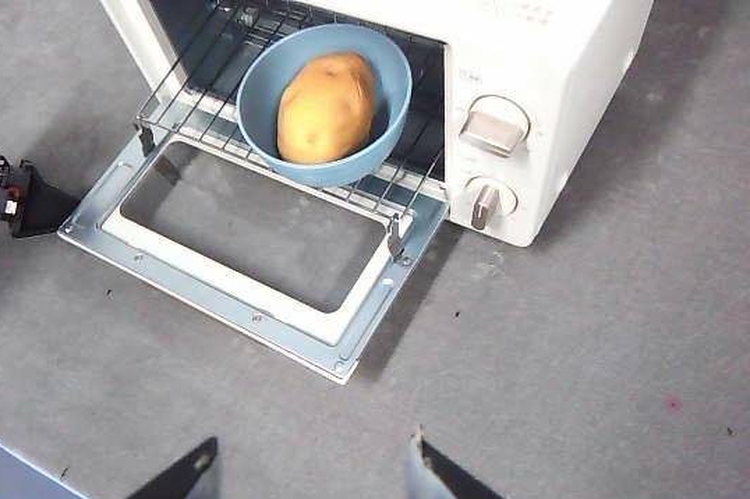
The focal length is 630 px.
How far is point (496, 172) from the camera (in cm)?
40.6
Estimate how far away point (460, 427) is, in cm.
45.5
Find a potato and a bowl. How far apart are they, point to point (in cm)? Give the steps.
Potato: at (325, 105), depth ~ 41.3 cm
Bowl: at (264, 128), depth ~ 45.9 cm
Offset in the image plane ~ 4.4 cm
Depth offset = 45.9 - 41.3 = 4.6 cm
Straight-line distance = sqrt(offset in the image plane**2 + depth offset**2) = sqrt(4.4**2 + 4.6**2) = 6.4 cm
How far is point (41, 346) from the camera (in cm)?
55.0
